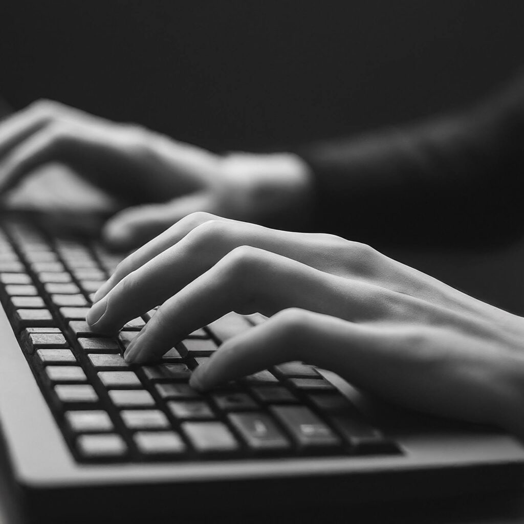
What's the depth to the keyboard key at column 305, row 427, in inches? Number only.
13.9

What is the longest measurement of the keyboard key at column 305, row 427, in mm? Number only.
23

